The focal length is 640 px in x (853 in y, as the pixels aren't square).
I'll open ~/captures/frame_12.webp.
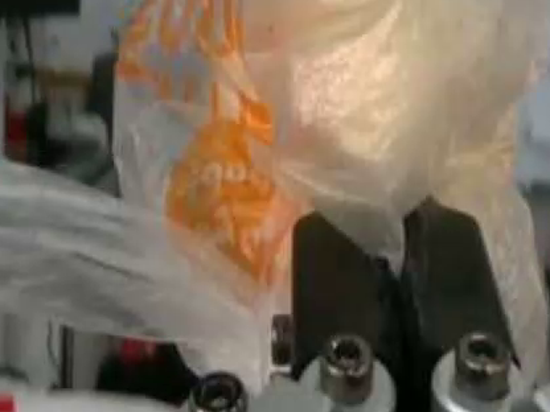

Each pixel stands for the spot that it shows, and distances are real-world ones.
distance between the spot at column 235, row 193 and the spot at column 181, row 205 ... 18mm
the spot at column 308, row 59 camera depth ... 133mm
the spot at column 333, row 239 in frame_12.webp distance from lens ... 129mm
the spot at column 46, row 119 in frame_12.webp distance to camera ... 1975mm
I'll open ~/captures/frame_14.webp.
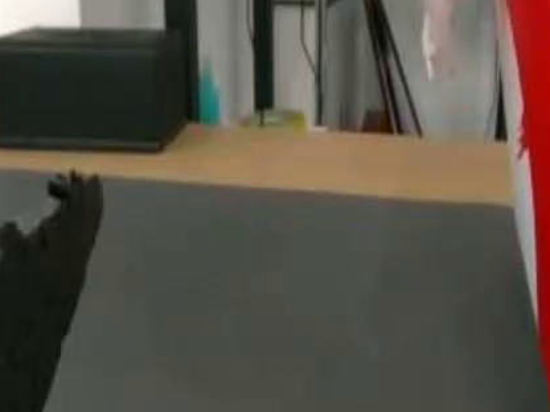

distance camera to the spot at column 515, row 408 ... 359mm
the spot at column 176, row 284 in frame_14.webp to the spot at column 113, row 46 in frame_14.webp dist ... 323mm
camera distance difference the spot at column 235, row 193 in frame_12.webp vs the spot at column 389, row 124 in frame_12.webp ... 21mm
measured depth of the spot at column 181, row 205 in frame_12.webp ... 161mm
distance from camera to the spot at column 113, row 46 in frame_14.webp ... 731mm
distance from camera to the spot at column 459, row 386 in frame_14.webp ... 379mm
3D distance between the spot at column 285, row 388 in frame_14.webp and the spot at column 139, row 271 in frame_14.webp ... 170mm
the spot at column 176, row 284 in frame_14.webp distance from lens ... 485mm
